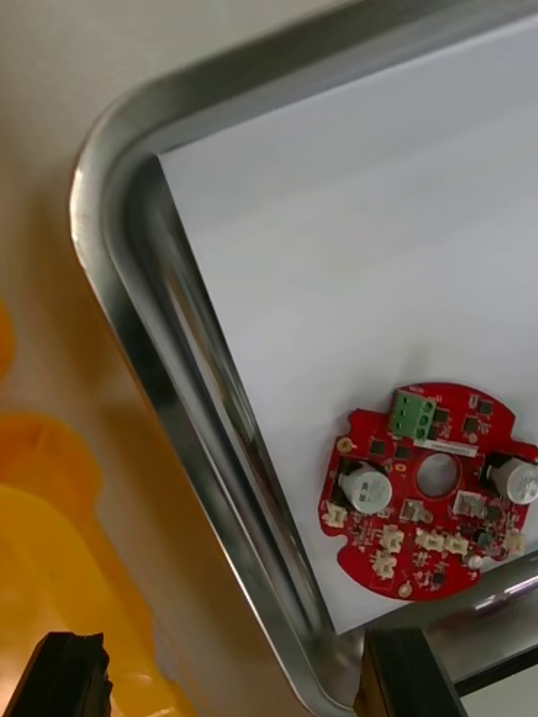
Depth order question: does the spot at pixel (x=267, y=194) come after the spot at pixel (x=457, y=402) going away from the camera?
No
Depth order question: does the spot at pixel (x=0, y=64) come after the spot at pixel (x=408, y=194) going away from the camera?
No
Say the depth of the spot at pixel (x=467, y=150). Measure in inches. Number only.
8.0
